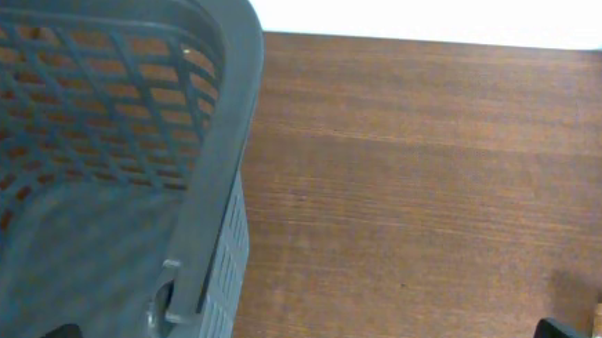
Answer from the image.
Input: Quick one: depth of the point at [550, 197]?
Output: 45.9 cm
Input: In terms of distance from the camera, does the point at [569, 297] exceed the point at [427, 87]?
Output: no
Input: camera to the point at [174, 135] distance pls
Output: 35.6 cm
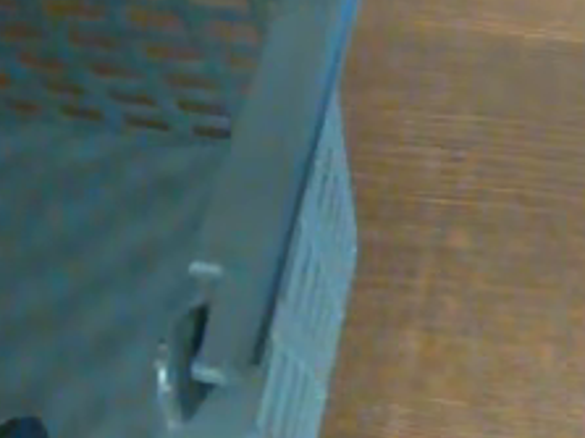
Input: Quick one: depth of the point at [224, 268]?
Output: 16.5 cm
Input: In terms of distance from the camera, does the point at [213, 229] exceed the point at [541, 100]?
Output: no
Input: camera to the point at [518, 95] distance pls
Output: 46.9 cm
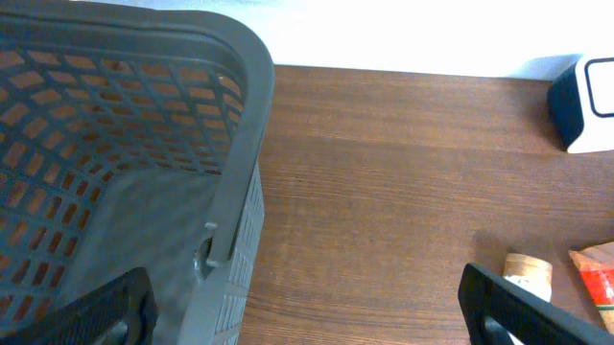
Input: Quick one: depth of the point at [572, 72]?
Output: 44.5 cm
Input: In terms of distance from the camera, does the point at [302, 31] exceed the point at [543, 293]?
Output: yes
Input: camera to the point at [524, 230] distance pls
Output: 43.4 cm
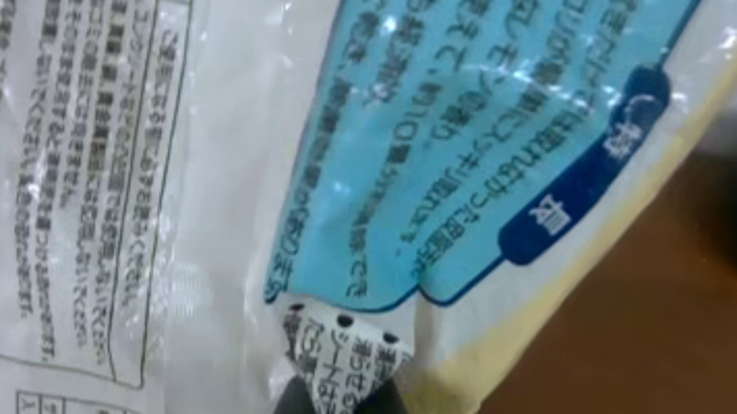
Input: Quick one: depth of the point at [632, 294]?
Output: 57.3 cm
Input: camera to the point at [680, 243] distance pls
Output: 60.1 cm
